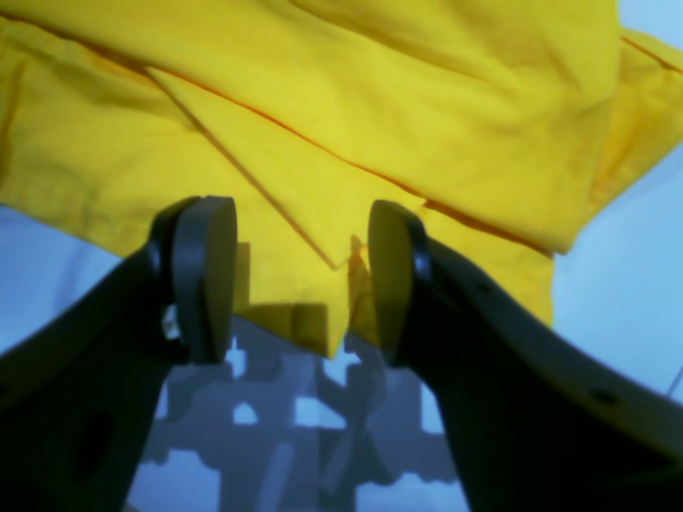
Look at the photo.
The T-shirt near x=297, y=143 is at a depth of 171 mm.
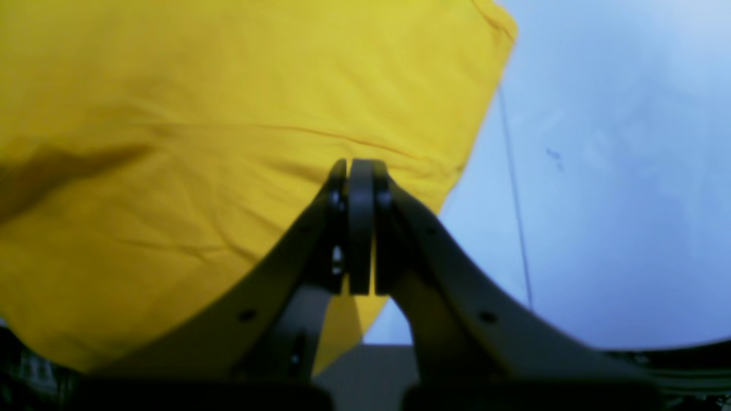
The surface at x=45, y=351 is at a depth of 139 mm.
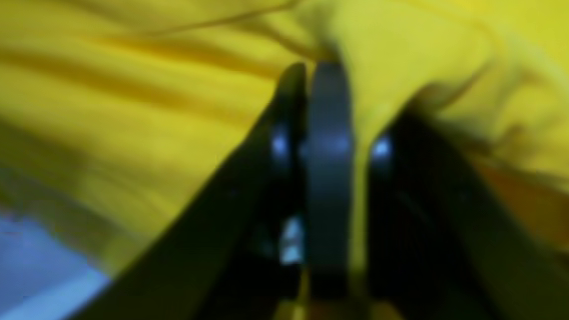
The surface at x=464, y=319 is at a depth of 70 mm.
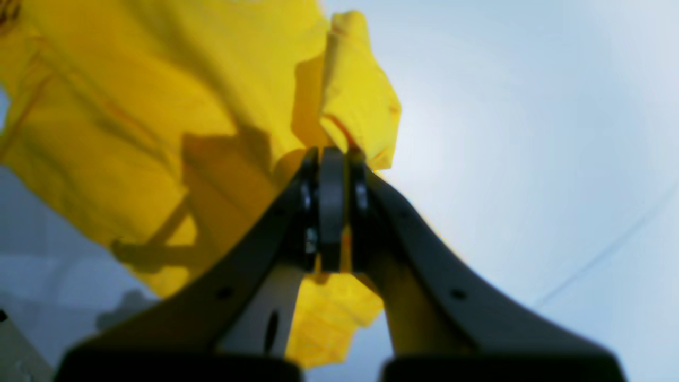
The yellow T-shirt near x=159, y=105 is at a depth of 180 mm.
